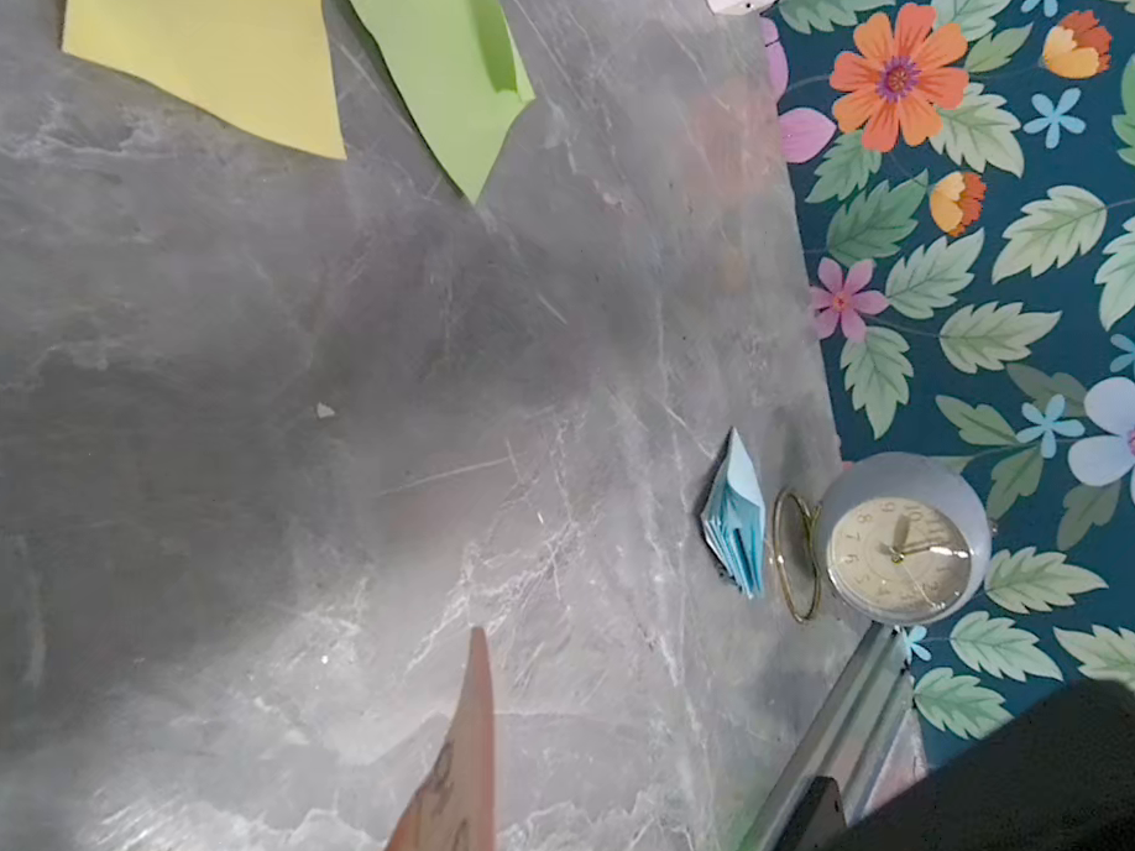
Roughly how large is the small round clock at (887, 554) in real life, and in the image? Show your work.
Actual size ≈ 8.7 cm
Endpoints: (843, 599), (962, 480)
Apparent size = √((962 - 843)² + (599 - 480)²) = 168 px
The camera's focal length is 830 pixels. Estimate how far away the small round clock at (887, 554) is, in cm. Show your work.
Distance from the camera = focal length × actual size / apparent size = 830 × 8.7 / 168 = 43.0 cm
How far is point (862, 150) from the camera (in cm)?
59.9
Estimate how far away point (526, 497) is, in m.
0.287
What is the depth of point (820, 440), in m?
0.551
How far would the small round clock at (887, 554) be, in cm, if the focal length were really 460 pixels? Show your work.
Distance from the camera = focal length × actual size / apparent size = 460 × 8.7 / 168 = 23.8 cm
